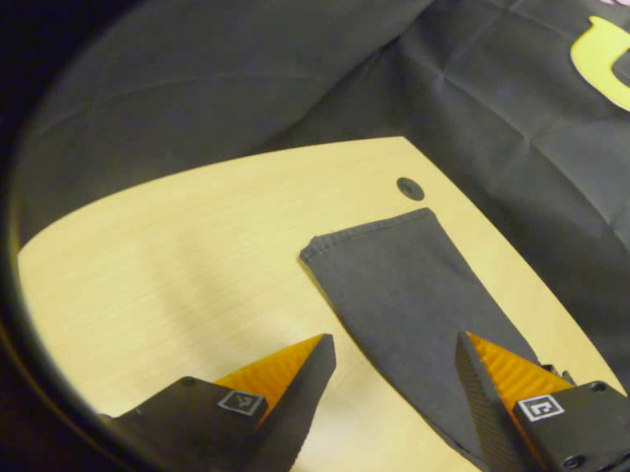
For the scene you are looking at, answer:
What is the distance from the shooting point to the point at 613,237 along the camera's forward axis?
0.284 meters

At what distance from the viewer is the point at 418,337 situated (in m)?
0.233

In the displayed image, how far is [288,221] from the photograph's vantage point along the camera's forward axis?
0.969 ft

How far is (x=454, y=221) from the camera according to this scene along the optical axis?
398 millimetres

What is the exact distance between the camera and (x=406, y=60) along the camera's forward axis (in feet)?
2.254

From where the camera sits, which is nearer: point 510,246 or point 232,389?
point 232,389

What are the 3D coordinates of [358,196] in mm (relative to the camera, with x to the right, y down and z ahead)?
(61, -65, 361)

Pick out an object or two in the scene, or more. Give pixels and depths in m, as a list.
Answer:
- table (182, 258): 0.229 m

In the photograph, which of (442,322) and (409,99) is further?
(409,99)

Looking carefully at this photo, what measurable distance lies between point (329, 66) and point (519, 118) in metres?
0.676

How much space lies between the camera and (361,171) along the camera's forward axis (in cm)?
40.1

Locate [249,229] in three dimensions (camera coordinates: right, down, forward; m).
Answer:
(-0.072, -0.007, 0.273)

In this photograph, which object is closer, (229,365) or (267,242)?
(229,365)

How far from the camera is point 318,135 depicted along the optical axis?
1097mm

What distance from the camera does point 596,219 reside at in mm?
319

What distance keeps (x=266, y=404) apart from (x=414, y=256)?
278mm

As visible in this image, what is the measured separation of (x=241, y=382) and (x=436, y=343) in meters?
0.219

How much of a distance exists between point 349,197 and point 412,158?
0.255m
